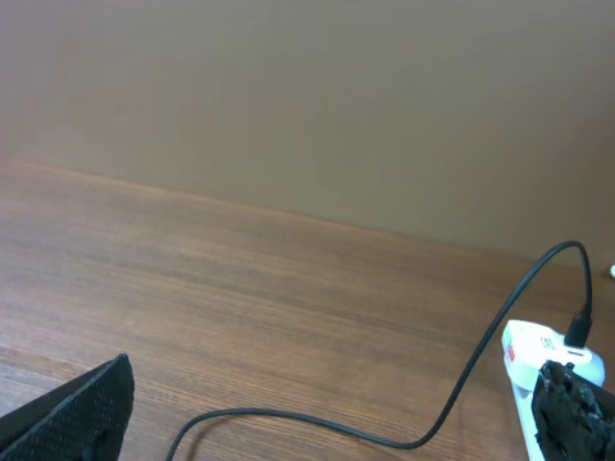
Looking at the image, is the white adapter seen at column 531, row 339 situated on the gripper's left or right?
Right.

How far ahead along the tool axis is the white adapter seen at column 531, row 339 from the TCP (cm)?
About 19.9 centimetres.

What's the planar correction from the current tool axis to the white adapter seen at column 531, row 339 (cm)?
Right by 15.9 centimetres, down by 15.1 centimetres.

